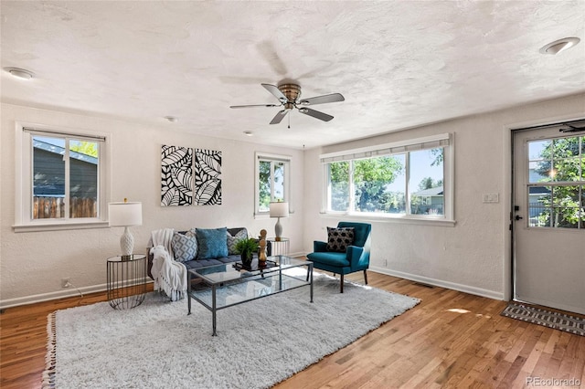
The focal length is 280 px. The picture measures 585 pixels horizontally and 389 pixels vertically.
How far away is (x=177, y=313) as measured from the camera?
3078mm

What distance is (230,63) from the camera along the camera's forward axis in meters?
2.33

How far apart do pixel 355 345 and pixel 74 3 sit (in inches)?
124

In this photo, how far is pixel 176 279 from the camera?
11.2 feet

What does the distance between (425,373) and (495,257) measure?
2.28 metres

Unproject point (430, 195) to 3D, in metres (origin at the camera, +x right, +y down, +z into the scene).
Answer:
(2.14, 0.02, 4.33)

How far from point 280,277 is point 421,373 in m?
1.76

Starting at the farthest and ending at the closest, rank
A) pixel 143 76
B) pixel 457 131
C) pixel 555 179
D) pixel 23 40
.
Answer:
pixel 457 131 > pixel 555 179 > pixel 143 76 > pixel 23 40

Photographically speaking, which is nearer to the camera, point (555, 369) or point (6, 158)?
point (555, 369)

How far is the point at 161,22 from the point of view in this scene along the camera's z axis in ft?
5.87

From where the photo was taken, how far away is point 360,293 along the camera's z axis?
371 cm

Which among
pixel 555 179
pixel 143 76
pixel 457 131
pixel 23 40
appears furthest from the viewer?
pixel 457 131

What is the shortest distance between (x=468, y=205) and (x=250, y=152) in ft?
12.2

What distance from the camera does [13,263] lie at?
3.38 m

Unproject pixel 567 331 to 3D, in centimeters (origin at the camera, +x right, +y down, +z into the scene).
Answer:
(262, 131, 267)

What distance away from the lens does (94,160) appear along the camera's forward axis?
397 centimetres

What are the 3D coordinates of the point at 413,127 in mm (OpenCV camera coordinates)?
(1905, -1057, 4410)

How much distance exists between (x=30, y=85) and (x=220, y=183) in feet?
9.00

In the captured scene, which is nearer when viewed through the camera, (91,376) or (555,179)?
(91,376)

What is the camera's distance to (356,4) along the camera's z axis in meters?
1.63

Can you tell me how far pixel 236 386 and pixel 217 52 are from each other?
7.94 ft

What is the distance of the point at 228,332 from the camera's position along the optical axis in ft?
8.67

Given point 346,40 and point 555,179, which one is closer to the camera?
point 346,40
